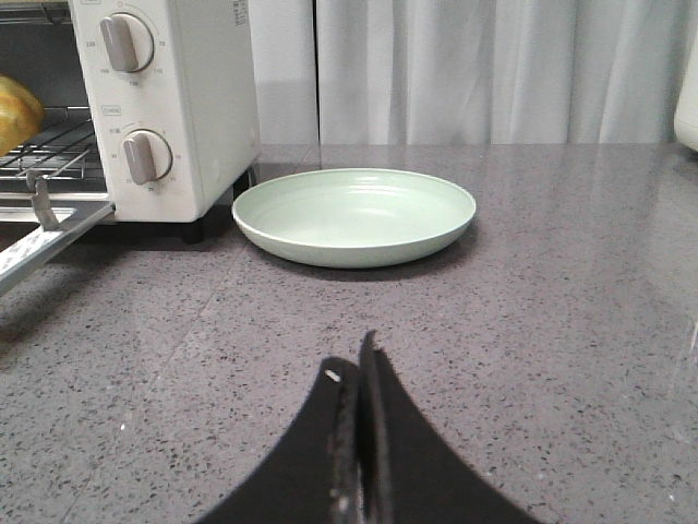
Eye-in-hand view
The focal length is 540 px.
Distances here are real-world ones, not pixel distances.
**Give an estimate of the distance between point <530, 505> and point <430, 384>.**
About 0.075 m.

**Of the two, point <230, 462> and point <326, 271>, which is closest to the camera?**
Point <230, 462>.

**I'd like to know the distance between point <230, 462> and point <563, 456>.**
About 0.136 m.

**Nearer to camera: point <255, 251>, or point <563, 456>?**
Point <563, 456>.

**Point <430, 384> is how far from the camera?**
About 0.265 m.

**Tell me if point <556, 439> is beyond 0.3 m from the camera.**
Nope.

